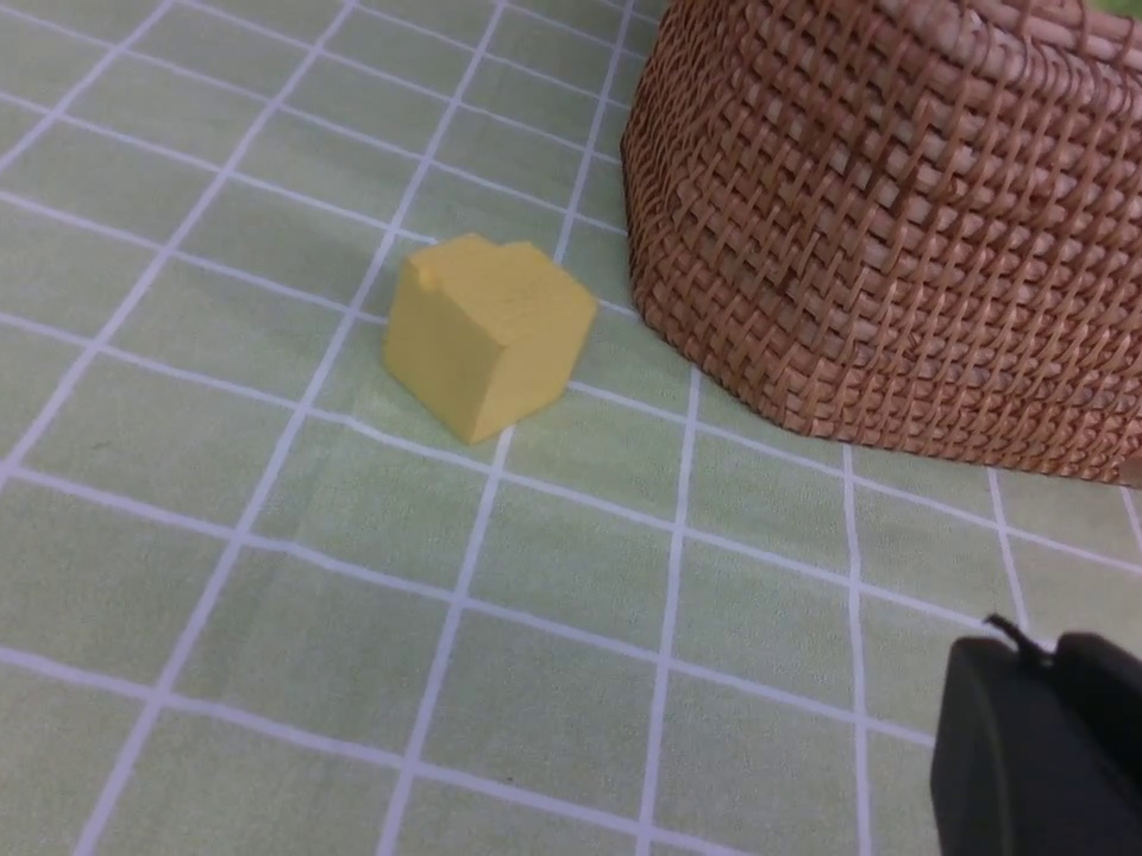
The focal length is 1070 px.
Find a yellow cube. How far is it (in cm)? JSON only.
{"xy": [488, 335], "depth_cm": 24.5}
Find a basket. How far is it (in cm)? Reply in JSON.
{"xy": [990, 238], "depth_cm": 26.2}
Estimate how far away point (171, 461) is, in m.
0.238
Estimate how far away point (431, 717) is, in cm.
21.6
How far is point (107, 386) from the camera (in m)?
0.245
